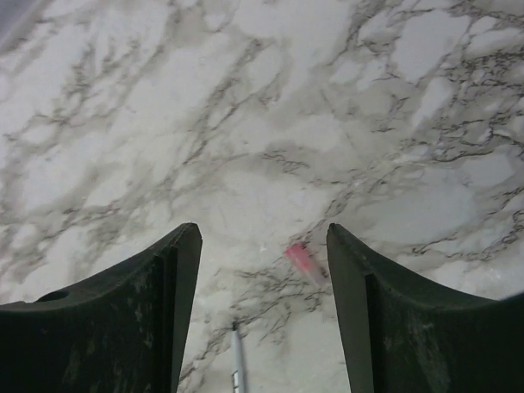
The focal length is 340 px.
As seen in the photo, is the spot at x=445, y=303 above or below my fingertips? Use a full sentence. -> The spot at x=445, y=303 appears below the fingertips in the photo.
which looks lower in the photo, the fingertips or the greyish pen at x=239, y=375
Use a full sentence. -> In the photo, the greyish pen at x=239, y=375 appears lower than the fingertips.
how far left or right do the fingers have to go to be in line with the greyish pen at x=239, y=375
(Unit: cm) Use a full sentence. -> Lining my fingers up with the greyish pen at x=239, y=375 takes a sideways move of 2.5 centimeters to the left.
